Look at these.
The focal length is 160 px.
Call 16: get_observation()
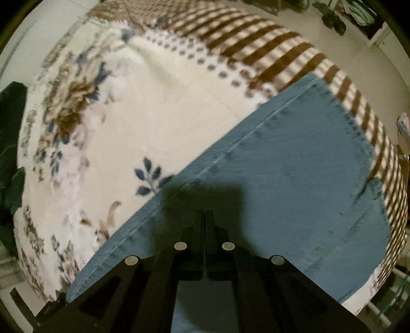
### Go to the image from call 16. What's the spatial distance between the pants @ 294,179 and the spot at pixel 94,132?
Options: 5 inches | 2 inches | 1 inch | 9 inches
9 inches

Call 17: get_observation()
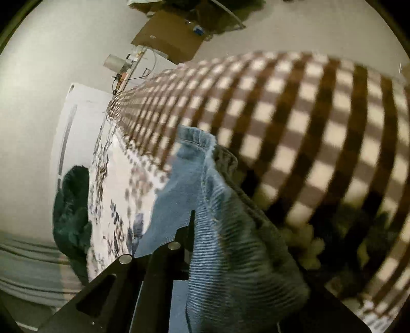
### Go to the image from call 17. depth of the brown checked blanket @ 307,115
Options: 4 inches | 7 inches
4 inches

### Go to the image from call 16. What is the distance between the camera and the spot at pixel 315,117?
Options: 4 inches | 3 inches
4 inches

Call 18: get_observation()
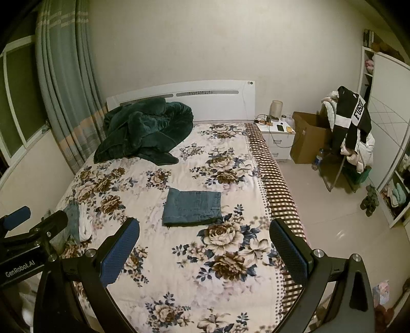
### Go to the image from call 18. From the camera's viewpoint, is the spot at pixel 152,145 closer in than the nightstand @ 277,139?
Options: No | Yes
Yes

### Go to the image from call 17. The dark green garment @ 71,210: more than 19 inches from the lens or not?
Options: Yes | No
Yes

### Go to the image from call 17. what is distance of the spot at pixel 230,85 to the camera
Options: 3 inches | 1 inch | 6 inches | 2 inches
6 inches

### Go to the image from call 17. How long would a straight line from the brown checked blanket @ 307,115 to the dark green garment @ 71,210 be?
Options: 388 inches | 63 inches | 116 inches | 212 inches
63 inches

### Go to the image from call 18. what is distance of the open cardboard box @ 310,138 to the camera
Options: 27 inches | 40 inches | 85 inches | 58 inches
58 inches

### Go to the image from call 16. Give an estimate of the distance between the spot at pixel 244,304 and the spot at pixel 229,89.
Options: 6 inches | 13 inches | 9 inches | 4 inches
6 inches

